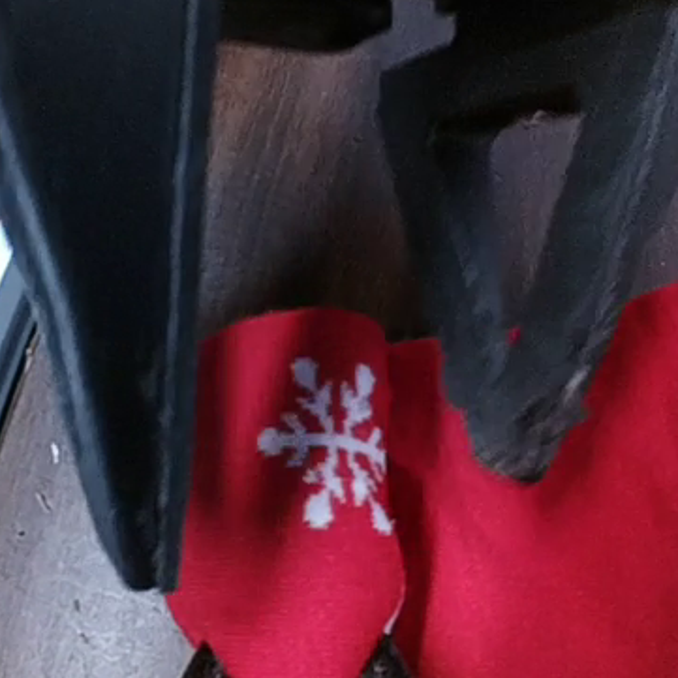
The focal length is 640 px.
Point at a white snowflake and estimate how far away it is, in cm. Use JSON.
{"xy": [293, 438], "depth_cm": 8.6}
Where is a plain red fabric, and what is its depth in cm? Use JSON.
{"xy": [590, 601], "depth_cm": 9.7}
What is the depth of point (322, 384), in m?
0.089
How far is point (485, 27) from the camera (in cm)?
9.3
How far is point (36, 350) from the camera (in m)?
0.139
